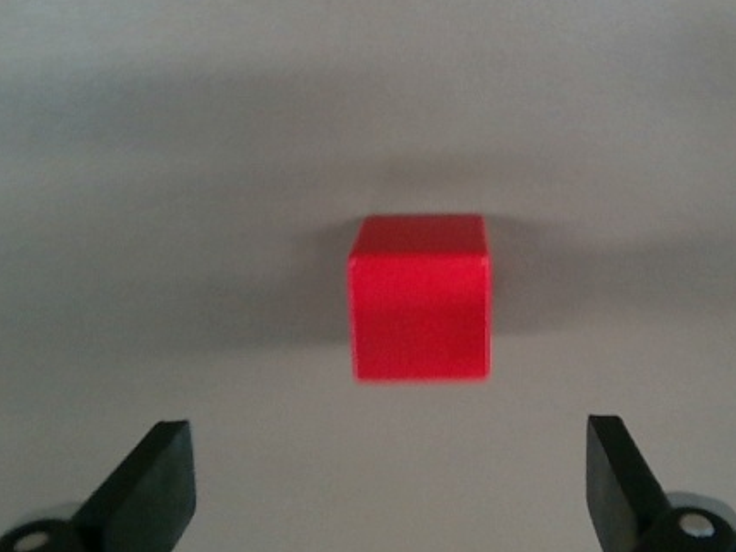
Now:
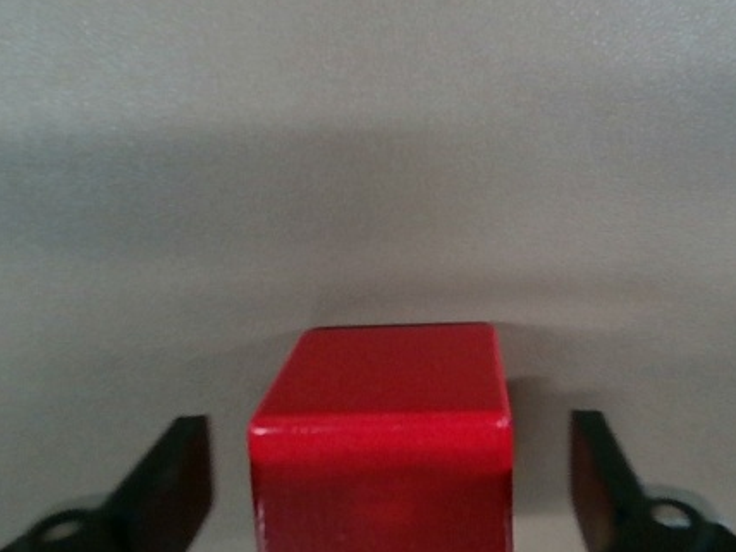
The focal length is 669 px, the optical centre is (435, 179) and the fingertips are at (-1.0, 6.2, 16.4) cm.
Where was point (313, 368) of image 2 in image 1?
[374, 234]
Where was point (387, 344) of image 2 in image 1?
[418, 220]
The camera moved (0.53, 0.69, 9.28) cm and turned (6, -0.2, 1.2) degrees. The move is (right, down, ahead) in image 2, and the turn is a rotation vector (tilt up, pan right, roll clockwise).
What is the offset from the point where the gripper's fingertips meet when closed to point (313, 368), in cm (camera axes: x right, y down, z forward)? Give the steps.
Match in image 1: (374, 234)
Lens distortion: small
With the camera's turn undone = (374, 234) rotated by (-6, 0.2, -1.2) degrees = (377, 307)
Shift in x = 377 - 313 = 64 px
Pixels from centre = 377 - 435 = -58 px
Depth = (focal length * move right - pixels from centre * move ahead) / shift = (669 * 0.53 - (-58) * 9.28) / 64 = (354.57 - (-538.24)) / 64 = 892.81 / 64 = 14.0 cm
Right of the camera = (x - centre x) * depth / focal length = (313 - 435) * 14.0 / 669 = -2.6 cm
Down from the camera = (y - centre y) * depth / focal length = (368 - 179) * 14.0 / 669 = 4.0 cm
From the fingertips = (right, down, depth) - fingertips = (-2.6, 4.0, 14.0) - (-1.0, 6.2, 16.4) = (-1.6, -2.2, -2.4) cm
Would the fingertips close on that exact spot? no
